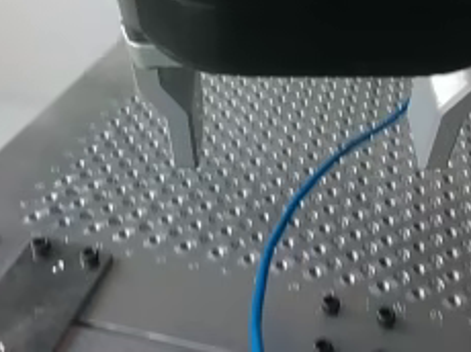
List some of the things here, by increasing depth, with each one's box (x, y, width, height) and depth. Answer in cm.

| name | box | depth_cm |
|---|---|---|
| black bolt | [377, 307, 20, 22] | 34.0 |
| black bolt | [322, 293, 18, 22] | 34.5 |
| black bolt | [82, 248, 18, 20] | 35.7 |
| black bolt | [31, 237, 20, 21] | 35.9 |

